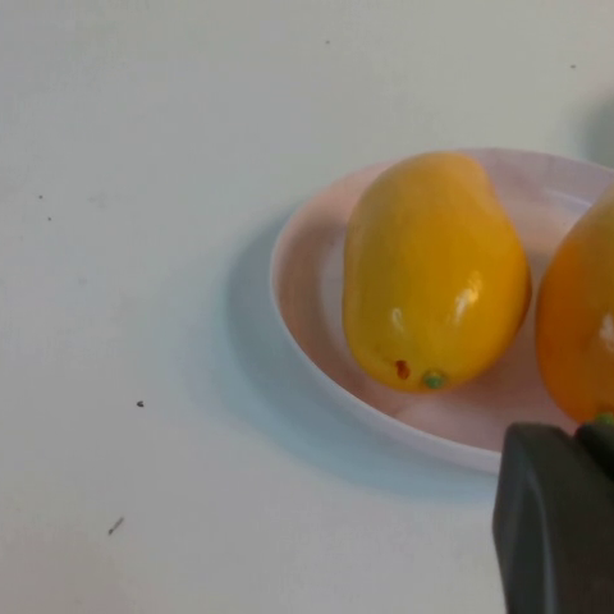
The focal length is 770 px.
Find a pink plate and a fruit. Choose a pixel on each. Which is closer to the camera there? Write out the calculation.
Pink plate: at (458, 425), depth ~ 27.1 cm
Fruit: at (436, 267), depth ~ 24.5 cm
Depths: 24.5 < 27.1
Closer to the camera: fruit
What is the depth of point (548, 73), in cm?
47.3
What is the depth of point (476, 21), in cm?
53.8
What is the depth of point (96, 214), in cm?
38.2
